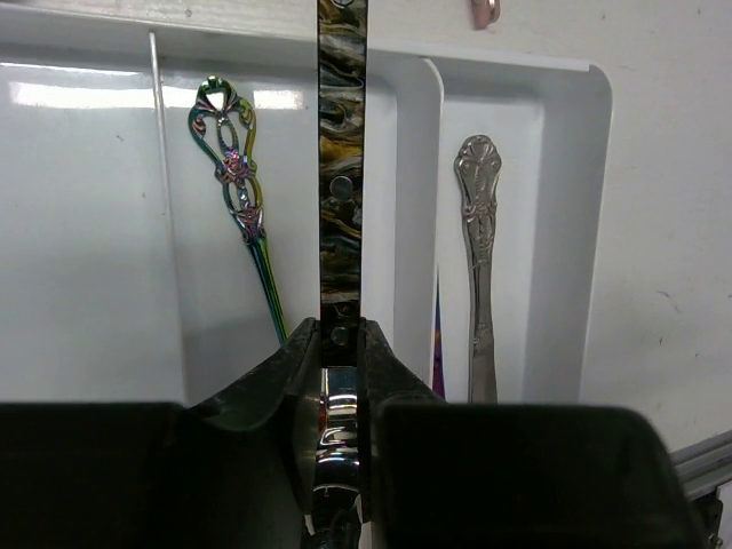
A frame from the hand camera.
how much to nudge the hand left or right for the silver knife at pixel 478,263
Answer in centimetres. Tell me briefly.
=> About 7.0 centimeters right.
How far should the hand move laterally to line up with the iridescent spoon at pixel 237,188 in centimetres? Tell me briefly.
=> 4.4 centimeters left to line up with the iridescent spoon at pixel 237,188.
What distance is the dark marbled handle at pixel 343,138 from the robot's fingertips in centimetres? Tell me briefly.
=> The gap is 6.3 centimeters.
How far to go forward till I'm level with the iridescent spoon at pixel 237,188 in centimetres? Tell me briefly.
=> 6.3 centimeters or so.
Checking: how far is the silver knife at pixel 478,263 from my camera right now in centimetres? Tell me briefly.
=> The camera is 24.1 centimeters from the silver knife at pixel 478,263.
